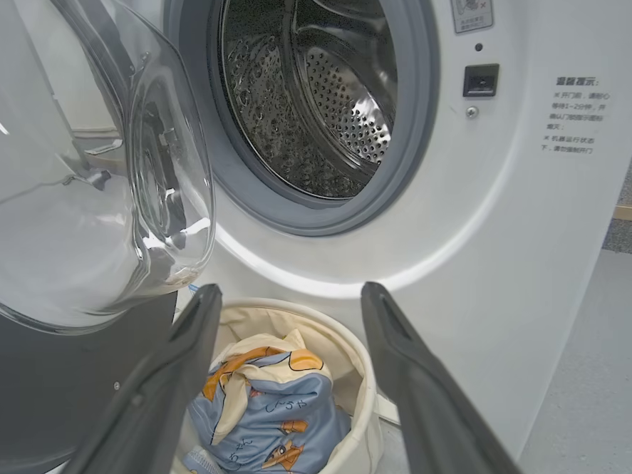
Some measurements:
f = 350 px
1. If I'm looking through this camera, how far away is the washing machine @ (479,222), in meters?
~0.302 m
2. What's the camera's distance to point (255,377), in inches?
~14.7 in
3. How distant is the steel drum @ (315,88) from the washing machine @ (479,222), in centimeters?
~50.9 cm
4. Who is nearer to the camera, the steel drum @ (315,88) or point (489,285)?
Point (489,285)
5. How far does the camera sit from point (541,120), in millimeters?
~239 mm
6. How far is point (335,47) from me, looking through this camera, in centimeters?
~64.2 cm
